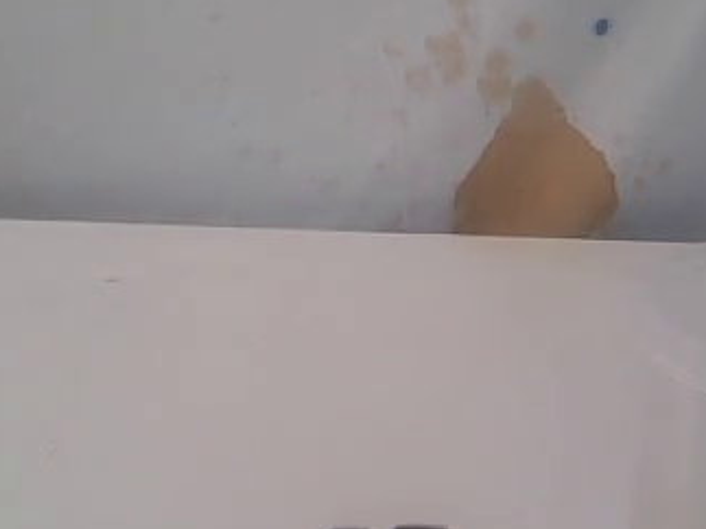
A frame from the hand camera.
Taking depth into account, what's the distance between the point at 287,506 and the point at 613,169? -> About 37.5 cm apart.
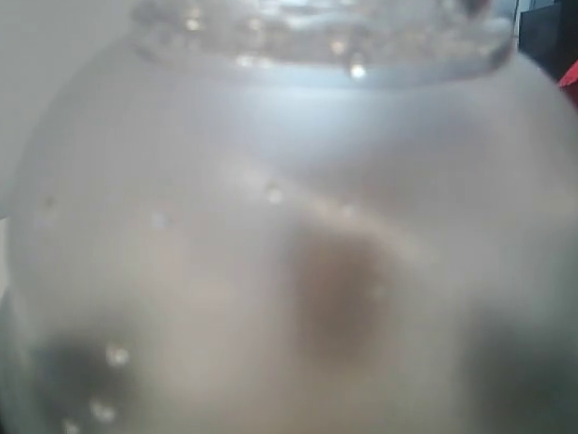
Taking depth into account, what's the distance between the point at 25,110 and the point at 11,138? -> About 3.1 cm apart.
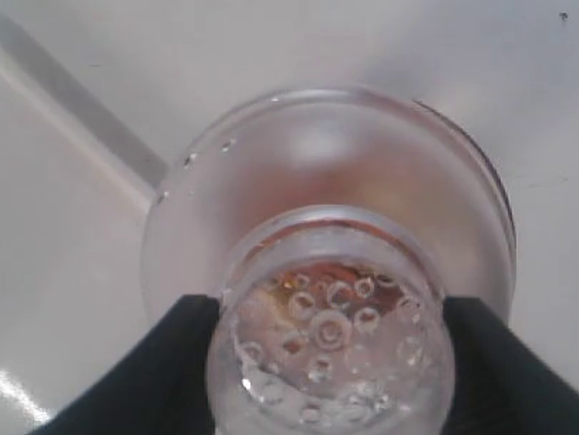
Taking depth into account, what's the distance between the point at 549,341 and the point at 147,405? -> About 29.5 cm apart.
